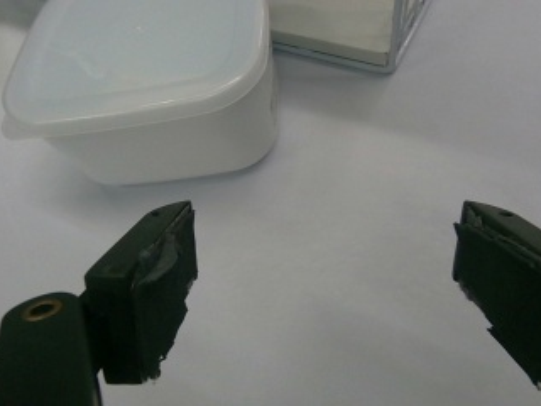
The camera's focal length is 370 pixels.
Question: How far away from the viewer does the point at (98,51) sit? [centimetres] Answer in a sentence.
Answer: Relative to the camera, the point at (98,51) sits at a depth of 18.0cm.

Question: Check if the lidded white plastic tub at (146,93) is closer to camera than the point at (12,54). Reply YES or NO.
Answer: YES

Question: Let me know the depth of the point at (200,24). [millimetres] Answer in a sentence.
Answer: The point at (200,24) is at a depth of 176mm.

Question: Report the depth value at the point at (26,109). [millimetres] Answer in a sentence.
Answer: Measured from the camera, the point at (26,109) is 167mm away.

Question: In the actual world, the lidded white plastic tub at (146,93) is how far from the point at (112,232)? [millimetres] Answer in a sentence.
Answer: The straight-line distance between the lidded white plastic tub at (146,93) and the point at (112,232) is 87mm.

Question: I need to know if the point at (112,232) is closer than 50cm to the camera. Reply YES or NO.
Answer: YES

